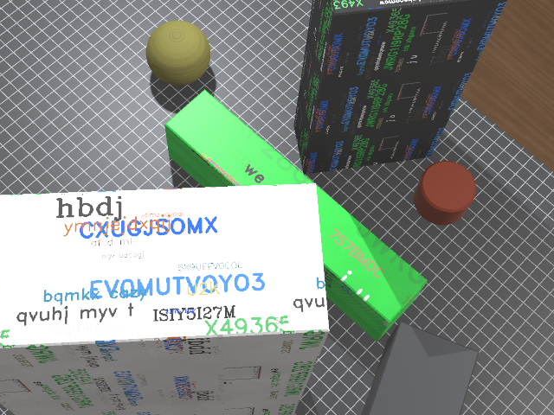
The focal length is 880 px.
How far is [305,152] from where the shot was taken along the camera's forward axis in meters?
0.557

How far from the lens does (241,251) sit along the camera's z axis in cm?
34.3

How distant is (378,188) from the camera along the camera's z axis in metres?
0.580

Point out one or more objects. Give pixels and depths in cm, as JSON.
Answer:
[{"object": "box", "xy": [345, 243], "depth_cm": 51.4}, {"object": "cylinder", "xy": [444, 193], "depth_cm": 55.4}, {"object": "ball", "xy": [177, 53], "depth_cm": 56.6}]

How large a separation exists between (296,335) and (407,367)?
0.172 metres

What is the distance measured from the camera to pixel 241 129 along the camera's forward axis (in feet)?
1.769

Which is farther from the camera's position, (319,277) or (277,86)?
(277,86)

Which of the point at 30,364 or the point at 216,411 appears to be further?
the point at 216,411

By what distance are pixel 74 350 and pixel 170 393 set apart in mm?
101

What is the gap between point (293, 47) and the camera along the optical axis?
618 mm

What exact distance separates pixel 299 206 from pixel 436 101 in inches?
7.66

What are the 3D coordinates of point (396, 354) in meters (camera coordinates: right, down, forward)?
(0.067, 0.082, 0.492)

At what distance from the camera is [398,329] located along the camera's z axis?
49.7 centimetres

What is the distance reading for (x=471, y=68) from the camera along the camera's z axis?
0.486 meters

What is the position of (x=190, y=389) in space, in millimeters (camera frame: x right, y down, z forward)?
(-41, 87, 419)

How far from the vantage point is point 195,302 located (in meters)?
0.334

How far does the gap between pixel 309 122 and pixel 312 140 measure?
0.013 m

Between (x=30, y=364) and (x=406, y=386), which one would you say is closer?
(x=30, y=364)
